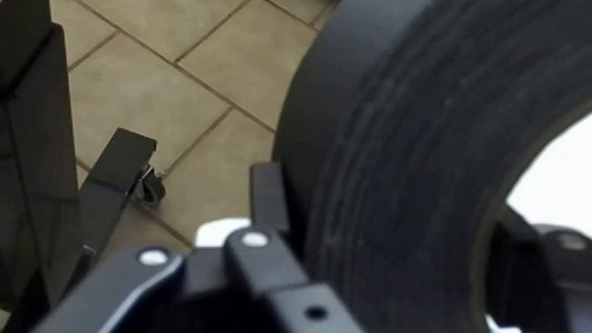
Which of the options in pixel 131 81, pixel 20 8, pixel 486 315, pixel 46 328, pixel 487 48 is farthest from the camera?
pixel 131 81

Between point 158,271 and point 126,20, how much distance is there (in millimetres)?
1403

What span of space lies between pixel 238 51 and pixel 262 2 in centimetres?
16.9

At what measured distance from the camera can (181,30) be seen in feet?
4.76

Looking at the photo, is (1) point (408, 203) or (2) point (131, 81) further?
(2) point (131, 81)

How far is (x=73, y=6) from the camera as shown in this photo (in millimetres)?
1418

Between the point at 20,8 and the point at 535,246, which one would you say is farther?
the point at 20,8

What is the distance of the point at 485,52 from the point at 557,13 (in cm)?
1.5

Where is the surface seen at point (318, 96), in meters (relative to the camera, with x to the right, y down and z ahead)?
(0.004, -0.015, 0.143)

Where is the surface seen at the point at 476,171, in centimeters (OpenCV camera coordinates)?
(3.5, 0.1, 13.7)

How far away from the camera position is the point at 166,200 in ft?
4.03

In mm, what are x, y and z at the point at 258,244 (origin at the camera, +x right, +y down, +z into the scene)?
(-7, 14, 121)

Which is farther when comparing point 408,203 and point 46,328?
point 408,203

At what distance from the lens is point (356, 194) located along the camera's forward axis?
0.13 m

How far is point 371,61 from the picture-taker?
126mm

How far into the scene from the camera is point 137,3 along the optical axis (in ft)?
4.81

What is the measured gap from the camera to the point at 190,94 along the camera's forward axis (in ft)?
4.48

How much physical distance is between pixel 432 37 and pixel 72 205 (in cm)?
74.0

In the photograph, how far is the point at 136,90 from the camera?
1.34 meters

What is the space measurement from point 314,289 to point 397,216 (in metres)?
0.04

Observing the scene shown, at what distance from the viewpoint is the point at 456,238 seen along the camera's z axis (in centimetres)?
14.2

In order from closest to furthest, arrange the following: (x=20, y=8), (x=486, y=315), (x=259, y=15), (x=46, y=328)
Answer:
(x=46, y=328) < (x=486, y=315) < (x=20, y=8) < (x=259, y=15)
